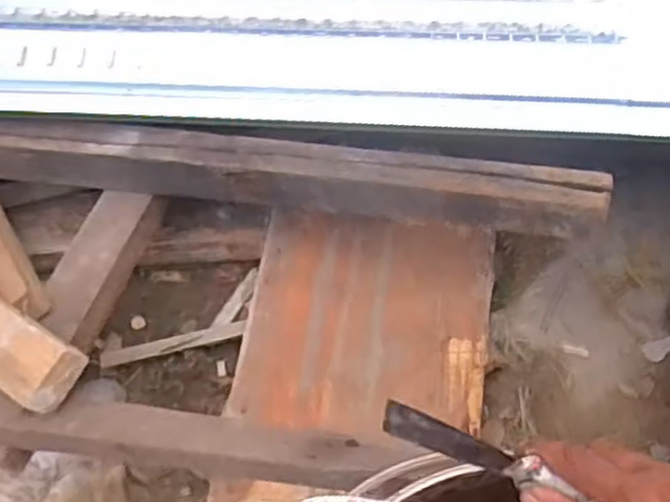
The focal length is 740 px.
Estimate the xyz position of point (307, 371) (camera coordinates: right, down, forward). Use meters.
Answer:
(-0.026, 0.142, 0.933)

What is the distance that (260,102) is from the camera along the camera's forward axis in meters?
0.87

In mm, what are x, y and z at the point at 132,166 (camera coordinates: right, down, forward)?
(-221, -99, 890)

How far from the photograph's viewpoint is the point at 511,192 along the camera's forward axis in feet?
2.50

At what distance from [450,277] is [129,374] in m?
0.41

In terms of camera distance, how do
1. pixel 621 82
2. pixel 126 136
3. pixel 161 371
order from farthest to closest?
pixel 161 371
pixel 126 136
pixel 621 82

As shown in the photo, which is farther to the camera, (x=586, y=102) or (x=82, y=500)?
(x=82, y=500)

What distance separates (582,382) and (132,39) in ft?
2.23

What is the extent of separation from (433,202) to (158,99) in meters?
0.34

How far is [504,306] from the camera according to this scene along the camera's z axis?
96.9cm

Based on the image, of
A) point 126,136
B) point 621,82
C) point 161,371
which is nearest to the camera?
point 621,82

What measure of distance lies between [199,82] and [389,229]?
28.6 centimetres

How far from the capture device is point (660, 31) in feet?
2.73

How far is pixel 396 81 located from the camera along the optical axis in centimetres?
85.2

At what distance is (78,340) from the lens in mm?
850

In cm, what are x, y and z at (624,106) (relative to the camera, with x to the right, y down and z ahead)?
(32.8, -16.3, 79.0)

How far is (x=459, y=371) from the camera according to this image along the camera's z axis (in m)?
0.89

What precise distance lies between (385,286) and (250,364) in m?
0.19

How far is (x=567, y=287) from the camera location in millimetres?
961

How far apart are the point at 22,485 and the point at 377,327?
17.26 inches

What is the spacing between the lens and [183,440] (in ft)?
2.31

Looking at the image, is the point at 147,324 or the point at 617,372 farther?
the point at 147,324
